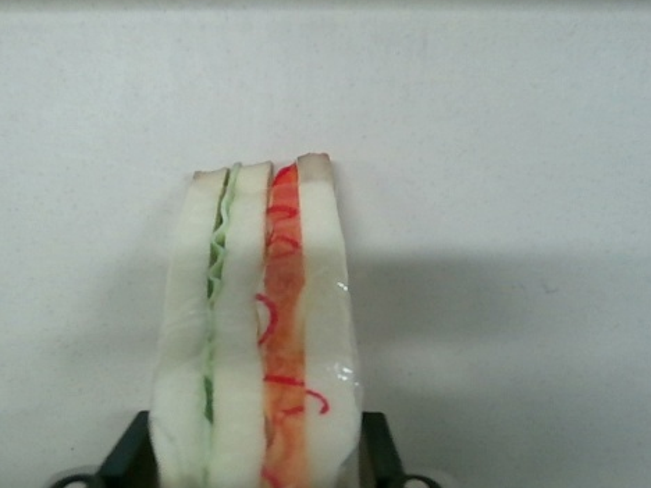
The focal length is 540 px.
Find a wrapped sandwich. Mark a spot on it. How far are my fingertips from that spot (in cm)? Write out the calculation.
Where the fingertips would meet: pixel (264, 434), depth ≈ 16.3 cm
Wrapped sandwich: pixel (263, 395), depth ≈ 12.6 cm
Ahead = object depth - fingertip depth = 12.6 - 16.3 = -3.7 cm
Right of the fingertips ≈ 0.3 cm
Down from the fingertips ≈ -2.1 cm
Total distance = sqrt(ahead^2 + right^2 + down^2) = sqrt((-3.7)^2 + 0.3^2 + (-2.1)^2) = 4.3 cm
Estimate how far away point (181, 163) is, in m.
0.180
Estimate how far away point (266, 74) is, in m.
0.178
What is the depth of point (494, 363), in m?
0.198
